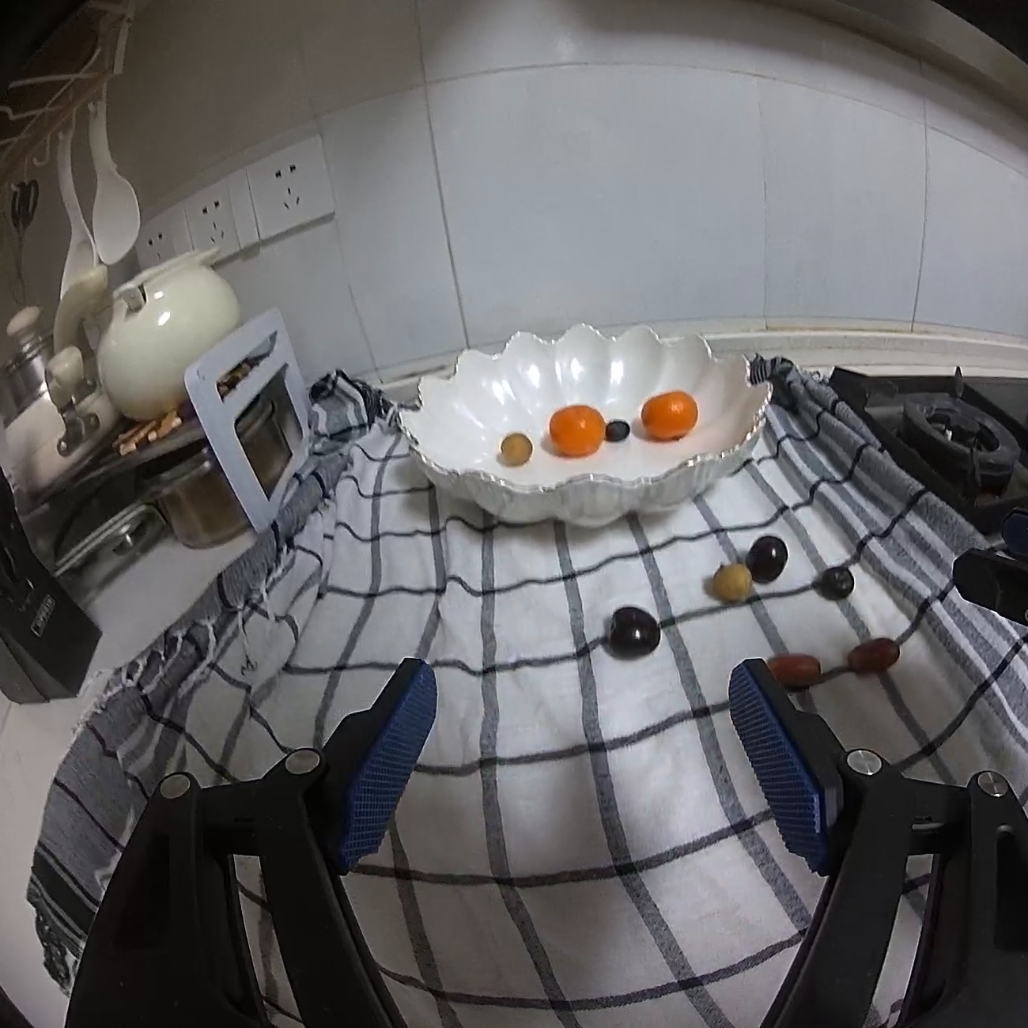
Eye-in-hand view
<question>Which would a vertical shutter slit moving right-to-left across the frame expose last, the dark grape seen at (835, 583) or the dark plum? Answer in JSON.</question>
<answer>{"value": "the dark plum"}</answer>
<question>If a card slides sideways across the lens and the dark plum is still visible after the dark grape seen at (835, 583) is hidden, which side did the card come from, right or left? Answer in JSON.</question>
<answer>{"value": "right"}</answer>
